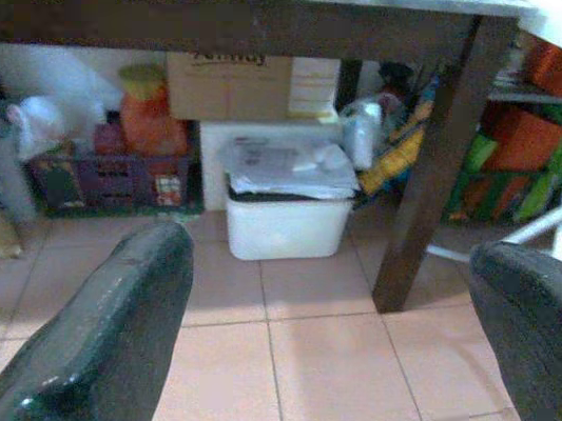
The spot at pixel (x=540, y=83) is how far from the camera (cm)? 109.5
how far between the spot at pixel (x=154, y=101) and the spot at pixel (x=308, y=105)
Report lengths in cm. 40.8
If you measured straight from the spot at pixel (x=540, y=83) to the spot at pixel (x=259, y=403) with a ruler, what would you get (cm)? 105.7
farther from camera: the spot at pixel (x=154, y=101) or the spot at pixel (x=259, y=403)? spot at pixel (x=154, y=101)
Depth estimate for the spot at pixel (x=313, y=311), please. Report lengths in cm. 102.4
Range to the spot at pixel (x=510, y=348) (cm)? 8.2
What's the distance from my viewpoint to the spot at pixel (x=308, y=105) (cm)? 118.8
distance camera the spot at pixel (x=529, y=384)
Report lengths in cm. 7.5
